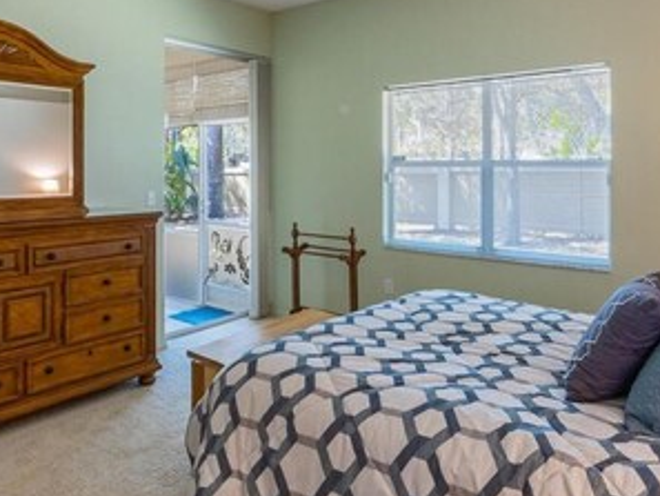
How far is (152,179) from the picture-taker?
400 cm

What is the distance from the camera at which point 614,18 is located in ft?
10.6

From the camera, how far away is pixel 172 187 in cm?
582

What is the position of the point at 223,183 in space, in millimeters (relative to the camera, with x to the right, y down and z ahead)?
(-1061, -667, 5484)

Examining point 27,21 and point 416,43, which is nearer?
point 27,21

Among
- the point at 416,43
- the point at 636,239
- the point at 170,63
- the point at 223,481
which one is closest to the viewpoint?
the point at 223,481

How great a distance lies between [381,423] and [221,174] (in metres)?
4.21

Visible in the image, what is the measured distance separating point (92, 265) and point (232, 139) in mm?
2435

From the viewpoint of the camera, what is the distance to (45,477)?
2.59 m

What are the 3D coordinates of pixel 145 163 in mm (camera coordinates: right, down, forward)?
(-1323, -624, 3938)

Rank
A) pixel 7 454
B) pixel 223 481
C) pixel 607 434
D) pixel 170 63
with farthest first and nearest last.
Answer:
1. pixel 170 63
2. pixel 7 454
3. pixel 223 481
4. pixel 607 434

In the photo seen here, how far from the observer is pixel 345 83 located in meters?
4.42

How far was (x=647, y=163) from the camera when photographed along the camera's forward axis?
326 cm

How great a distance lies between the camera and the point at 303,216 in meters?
4.84

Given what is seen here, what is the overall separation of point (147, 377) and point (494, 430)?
2.62 meters

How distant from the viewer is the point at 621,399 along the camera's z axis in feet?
5.66

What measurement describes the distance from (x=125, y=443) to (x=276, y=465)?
4.63ft

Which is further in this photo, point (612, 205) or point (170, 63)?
point (170, 63)

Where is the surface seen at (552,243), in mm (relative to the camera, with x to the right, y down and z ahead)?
(1450, -57, 3740)

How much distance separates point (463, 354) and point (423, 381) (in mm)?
337

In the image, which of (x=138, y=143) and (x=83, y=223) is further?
(x=138, y=143)

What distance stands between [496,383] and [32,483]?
2016 mm

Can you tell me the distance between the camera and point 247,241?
5.28 m
